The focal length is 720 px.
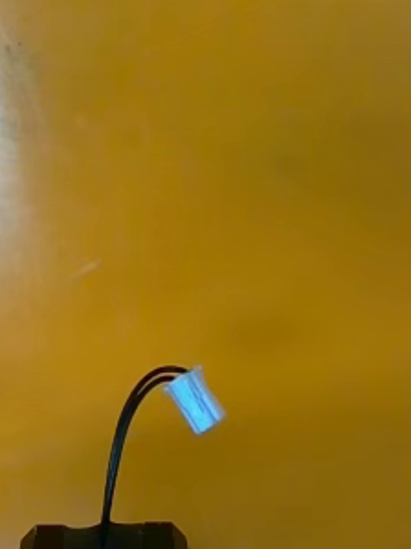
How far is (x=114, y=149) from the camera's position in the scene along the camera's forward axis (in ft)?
0.438

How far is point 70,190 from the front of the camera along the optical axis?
0.439 ft

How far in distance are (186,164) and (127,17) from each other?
0.096 ft

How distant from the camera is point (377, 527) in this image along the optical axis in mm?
153

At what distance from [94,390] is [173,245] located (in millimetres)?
32

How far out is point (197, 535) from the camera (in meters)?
0.150

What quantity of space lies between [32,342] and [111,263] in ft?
0.071

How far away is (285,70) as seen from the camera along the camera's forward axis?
0.441 feet

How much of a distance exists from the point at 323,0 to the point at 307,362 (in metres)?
0.069

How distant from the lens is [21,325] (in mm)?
137

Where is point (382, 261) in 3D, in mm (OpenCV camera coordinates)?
(33, -3, 143)

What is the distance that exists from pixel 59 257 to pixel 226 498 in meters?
0.058

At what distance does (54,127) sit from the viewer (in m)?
0.131

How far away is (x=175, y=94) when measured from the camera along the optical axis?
133 millimetres

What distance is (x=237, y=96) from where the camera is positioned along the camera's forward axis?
0.134 metres

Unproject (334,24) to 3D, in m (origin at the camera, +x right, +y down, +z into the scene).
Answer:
(0.024, -0.046, 0.134)

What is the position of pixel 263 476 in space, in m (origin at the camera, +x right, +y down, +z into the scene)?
(0.011, 0.039, 0.149)

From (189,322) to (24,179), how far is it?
0.042m
